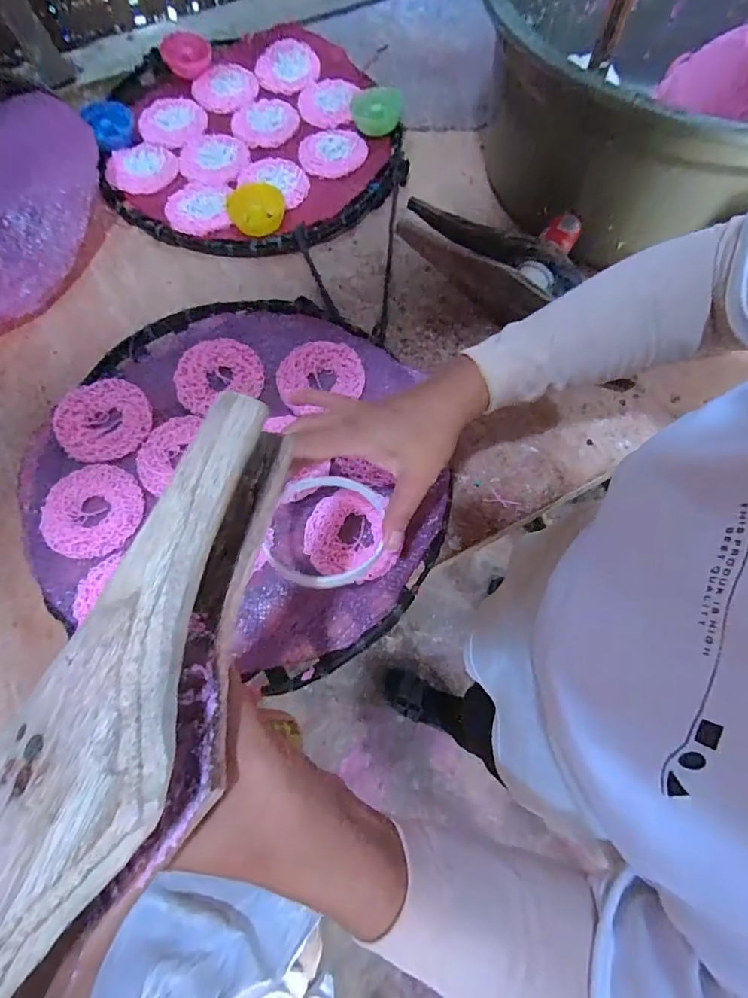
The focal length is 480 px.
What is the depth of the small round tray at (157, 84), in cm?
56.6
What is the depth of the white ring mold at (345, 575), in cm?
34.1
